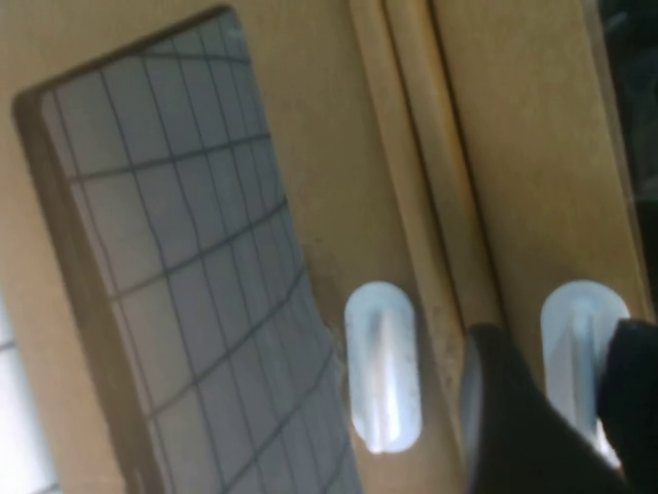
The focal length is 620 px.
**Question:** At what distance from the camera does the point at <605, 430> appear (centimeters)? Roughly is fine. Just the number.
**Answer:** 12

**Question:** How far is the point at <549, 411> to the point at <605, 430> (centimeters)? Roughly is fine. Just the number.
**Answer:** 5

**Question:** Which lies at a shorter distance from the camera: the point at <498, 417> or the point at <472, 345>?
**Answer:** point at <498, 417>

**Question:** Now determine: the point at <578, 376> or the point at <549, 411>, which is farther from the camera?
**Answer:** point at <578, 376>

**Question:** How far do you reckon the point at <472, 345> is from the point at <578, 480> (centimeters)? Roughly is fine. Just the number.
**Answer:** 4

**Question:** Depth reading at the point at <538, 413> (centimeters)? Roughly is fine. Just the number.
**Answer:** 8

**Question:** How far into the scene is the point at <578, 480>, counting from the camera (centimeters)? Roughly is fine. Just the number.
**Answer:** 7

